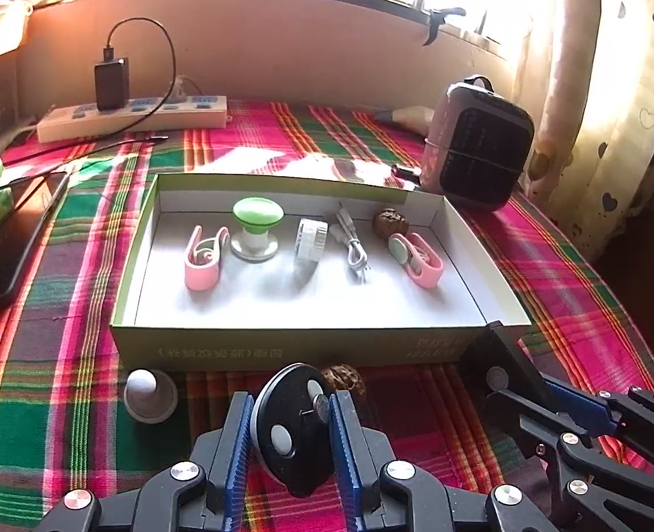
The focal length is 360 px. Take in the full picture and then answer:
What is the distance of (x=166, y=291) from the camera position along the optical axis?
7.84 inches

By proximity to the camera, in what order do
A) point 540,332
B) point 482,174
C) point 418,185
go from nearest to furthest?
point 540,332 < point 482,174 < point 418,185

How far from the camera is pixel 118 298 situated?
144 millimetres

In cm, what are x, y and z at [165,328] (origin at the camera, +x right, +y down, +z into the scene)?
(-6.8, 2.6, 13.9)

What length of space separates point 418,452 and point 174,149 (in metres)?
0.35

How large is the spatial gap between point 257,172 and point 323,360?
22.0cm

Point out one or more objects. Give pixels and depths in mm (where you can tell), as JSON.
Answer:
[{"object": "white reel", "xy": [311, 236], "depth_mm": 232}, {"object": "coiled cable", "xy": [352, 247]}, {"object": "green-topped knob", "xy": [256, 223], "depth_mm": 219}, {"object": "dark phone", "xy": [0, 247], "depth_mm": 185}, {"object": "curtain", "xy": [627, 61]}, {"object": "shallow green-and-white cardboard tray", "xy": [291, 342], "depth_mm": 161}]

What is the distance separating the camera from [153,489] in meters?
0.06

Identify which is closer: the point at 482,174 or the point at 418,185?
the point at 482,174

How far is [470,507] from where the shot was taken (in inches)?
2.51

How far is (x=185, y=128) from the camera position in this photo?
0.39 m

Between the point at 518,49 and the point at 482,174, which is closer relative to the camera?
the point at 482,174

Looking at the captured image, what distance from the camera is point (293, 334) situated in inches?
6.19

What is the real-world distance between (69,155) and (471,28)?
702 mm

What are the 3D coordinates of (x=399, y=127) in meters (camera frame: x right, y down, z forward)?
(0.123, -0.231, 0.555)

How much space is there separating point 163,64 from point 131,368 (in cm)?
50.8

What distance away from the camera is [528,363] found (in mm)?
142

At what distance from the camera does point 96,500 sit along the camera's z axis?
0.05 meters
